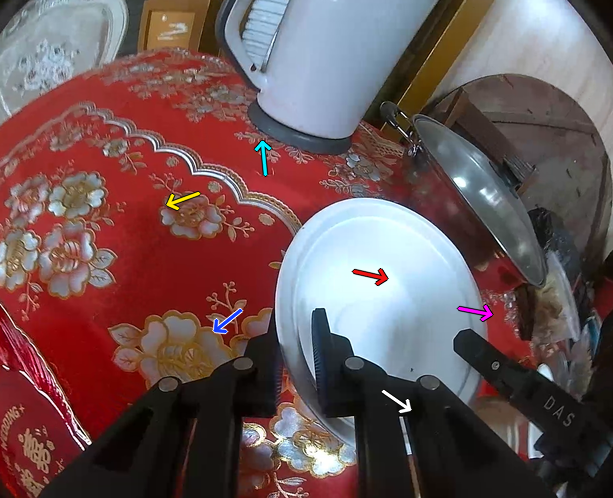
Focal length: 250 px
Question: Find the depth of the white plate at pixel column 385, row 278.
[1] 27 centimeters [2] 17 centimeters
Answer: 2

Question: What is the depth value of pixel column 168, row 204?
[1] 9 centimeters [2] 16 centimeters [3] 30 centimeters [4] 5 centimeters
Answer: 2

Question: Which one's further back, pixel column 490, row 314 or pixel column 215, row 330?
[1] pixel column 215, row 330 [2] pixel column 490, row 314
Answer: 2

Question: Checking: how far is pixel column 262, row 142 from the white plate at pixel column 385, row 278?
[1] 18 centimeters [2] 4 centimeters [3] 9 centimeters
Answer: 1

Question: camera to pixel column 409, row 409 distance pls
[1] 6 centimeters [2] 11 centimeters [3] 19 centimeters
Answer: 1

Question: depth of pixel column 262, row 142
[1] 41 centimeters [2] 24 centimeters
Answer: 2

